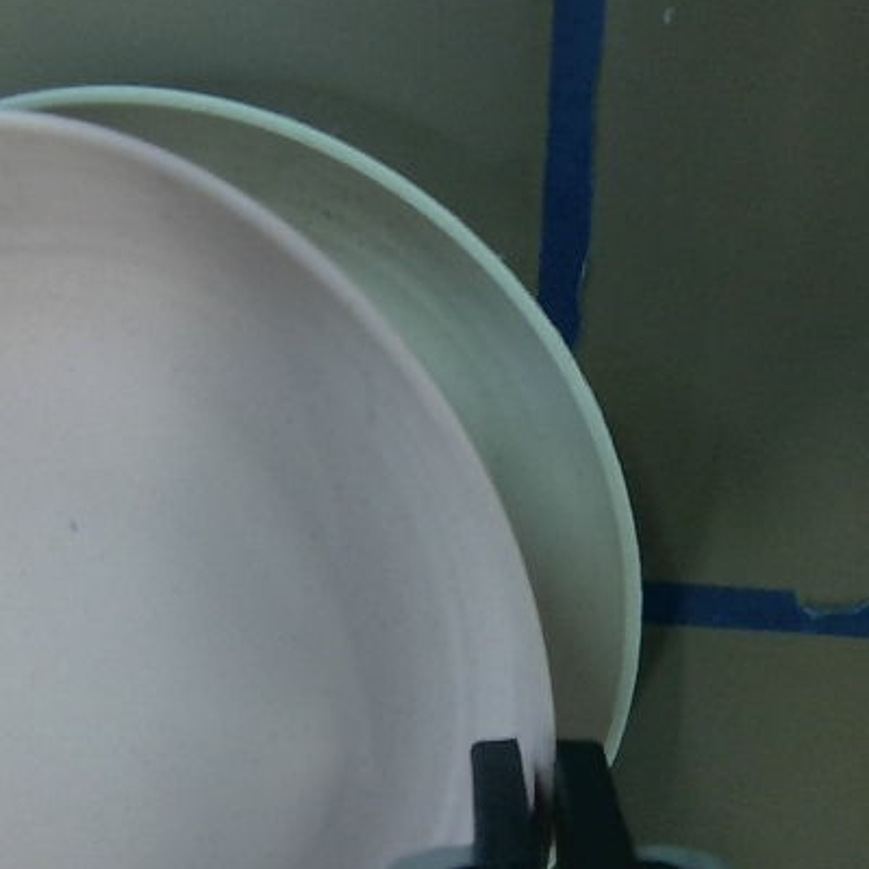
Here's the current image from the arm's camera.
- the white plate located at x=144, y=598 gripper-relative location: left 71mm, up 25mm, forward 30mm
